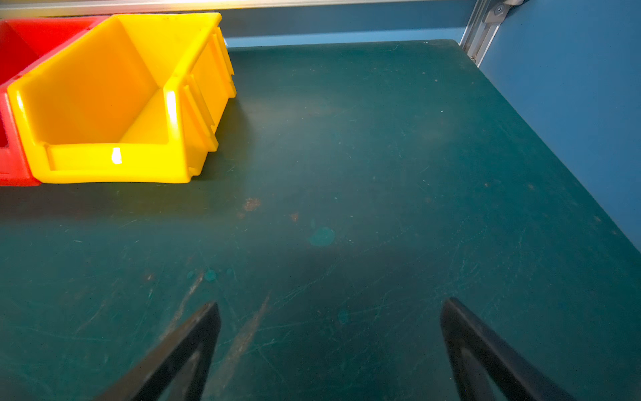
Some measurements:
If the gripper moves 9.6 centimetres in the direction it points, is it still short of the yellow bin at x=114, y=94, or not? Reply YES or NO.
YES
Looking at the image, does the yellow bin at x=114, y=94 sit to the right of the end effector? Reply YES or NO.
NO
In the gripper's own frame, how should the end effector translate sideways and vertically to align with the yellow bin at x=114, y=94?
20.6 centimetres left and 6.3 centimetres up
